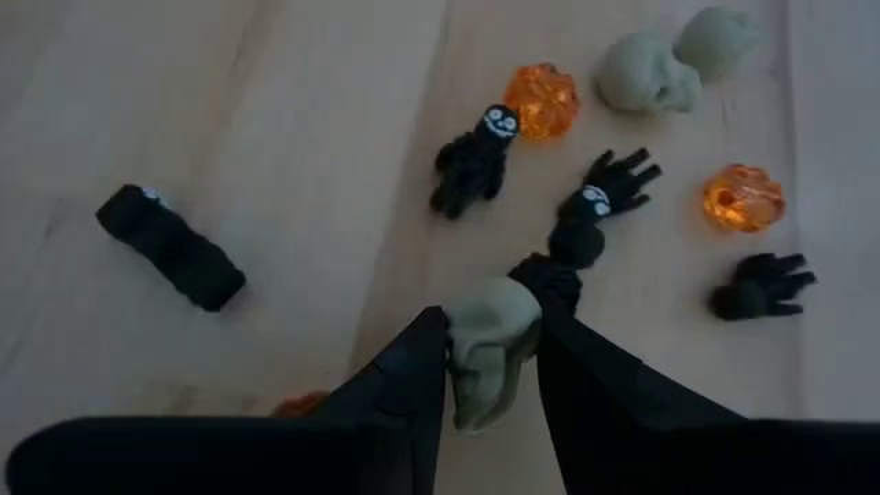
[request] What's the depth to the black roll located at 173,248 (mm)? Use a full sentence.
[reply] Seen from the camera, the black roll located at 173,248 lies at a depth of 96 millimetres.
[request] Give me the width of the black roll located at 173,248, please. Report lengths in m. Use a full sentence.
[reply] The breadth of the black roll located at 173,248 is about 0.011 metres.
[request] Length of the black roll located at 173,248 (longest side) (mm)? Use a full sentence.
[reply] Along its longest axis, the black roll located at 173,248 measures 34 millimetres.
